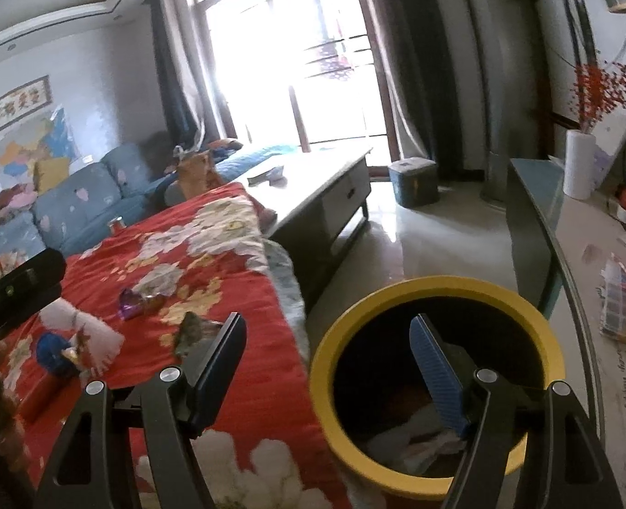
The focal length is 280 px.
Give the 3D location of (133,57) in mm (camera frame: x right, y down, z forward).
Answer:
(-2303, -2420, 2329)

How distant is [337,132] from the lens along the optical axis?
2288mm

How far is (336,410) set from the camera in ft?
0.835

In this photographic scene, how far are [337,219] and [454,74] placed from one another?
1285 mm

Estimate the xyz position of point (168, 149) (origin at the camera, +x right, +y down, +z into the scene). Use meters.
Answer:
(-1.619, -1.151, 2.677)

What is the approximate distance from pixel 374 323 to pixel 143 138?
3536 mm

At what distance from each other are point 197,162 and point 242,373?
40.38 inches

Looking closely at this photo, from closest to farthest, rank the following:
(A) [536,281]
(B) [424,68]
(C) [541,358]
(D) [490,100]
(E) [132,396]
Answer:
(E) [132,396], (C) [541,358], (A) [536,281], (D) [490,100], (B) [424,68]

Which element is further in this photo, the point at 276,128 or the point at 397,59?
the point at 276,128

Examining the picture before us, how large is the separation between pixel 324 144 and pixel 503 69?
1675 millimetres

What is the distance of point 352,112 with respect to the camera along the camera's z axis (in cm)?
211.8

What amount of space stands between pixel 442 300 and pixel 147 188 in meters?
2.598

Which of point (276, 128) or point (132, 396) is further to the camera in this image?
point (276, 128)

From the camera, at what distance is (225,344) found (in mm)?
95

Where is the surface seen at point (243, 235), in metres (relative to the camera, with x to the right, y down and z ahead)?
(-0.115, -0.031, 0.454)

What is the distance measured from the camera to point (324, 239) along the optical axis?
3.761 ft

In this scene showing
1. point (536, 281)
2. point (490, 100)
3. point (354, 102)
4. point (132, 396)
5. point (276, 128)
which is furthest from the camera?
point (276, 128)

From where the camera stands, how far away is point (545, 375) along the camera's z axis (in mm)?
193

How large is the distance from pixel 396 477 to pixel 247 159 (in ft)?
6.360

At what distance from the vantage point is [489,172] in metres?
1.408

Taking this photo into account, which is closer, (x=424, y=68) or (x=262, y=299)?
(x=262, y=299)

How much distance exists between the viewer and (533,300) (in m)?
0.596

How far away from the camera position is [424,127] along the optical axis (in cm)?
159.0
